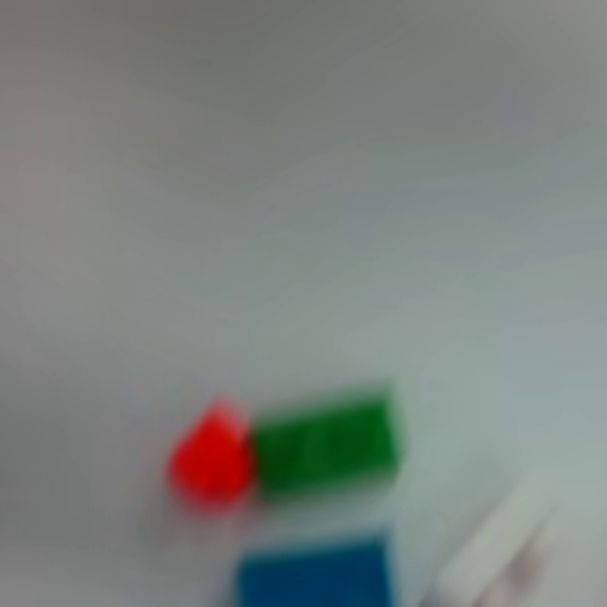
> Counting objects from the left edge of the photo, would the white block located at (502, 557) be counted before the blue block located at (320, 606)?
no
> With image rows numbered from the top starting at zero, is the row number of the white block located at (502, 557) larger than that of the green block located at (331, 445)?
yes
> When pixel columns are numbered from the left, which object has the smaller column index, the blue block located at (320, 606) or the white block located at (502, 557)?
the blue block
